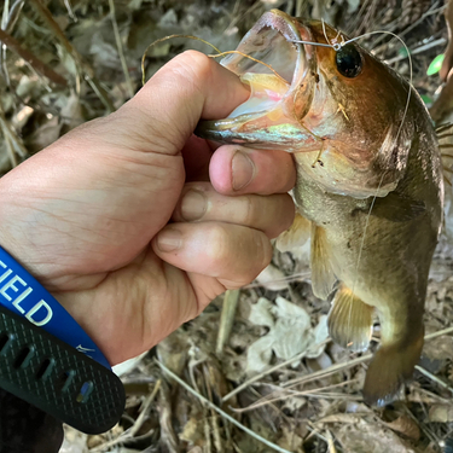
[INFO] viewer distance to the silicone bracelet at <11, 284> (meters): 0.162
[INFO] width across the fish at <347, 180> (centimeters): 5.5
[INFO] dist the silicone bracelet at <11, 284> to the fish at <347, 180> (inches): 4.7
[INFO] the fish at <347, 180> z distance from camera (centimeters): 18.7
